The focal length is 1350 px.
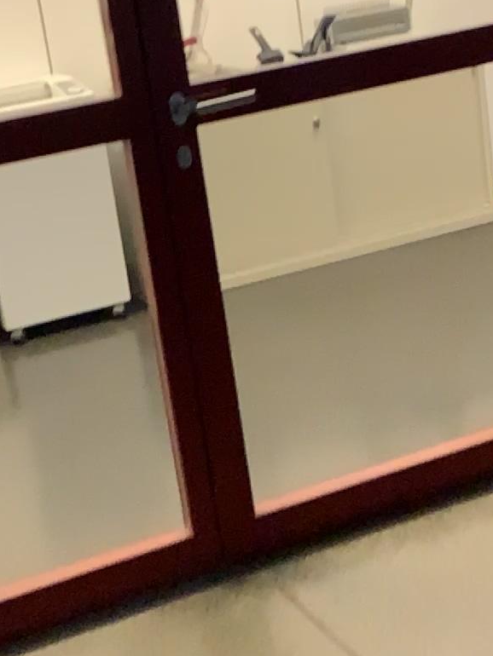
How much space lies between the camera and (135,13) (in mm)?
2740

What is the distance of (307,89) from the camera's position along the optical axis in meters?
3.10

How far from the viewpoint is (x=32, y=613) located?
292 centimetres

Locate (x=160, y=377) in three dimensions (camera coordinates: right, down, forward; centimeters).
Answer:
(-18, 11, 291)

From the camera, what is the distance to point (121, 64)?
2.77m

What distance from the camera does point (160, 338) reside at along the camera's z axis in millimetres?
2881

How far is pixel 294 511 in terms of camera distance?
3.11 meters

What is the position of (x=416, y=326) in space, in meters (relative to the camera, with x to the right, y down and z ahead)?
(0.58, -0.01, 4.65)

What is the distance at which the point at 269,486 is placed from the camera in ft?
11.2

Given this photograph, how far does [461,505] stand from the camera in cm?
326

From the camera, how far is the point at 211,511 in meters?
3.02
